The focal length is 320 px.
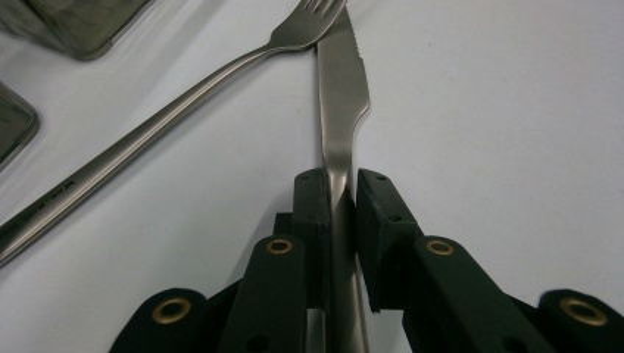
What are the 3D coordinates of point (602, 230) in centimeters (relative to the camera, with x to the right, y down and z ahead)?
(10.2, 1.9, 11.0)

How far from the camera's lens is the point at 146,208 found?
11.0 cm

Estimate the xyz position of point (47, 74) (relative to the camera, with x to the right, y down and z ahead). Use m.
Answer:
(-0.112, -0.043, 0.135)

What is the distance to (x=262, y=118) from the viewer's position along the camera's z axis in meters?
0.13

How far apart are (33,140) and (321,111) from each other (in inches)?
4.37

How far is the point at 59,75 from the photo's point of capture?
0.14 metres

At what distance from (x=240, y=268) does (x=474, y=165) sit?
9.3 cm

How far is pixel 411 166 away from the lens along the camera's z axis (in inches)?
4.68

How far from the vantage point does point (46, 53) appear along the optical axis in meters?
0.14

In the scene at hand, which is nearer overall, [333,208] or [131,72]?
[333,208]

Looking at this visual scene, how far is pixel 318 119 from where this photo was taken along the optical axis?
0.12 metres

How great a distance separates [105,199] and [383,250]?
0.10 metres

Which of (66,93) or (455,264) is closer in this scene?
(455,264)

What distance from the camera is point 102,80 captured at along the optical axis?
13.4cm

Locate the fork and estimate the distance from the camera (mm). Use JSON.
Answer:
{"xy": [183, 103], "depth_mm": 129}

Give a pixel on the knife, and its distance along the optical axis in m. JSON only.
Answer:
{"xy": [342, 111], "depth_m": 0.115}

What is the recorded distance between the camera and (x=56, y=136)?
4.81 inches

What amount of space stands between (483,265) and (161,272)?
10.4 centimetres

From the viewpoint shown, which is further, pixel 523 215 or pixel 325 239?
pixel 523 215
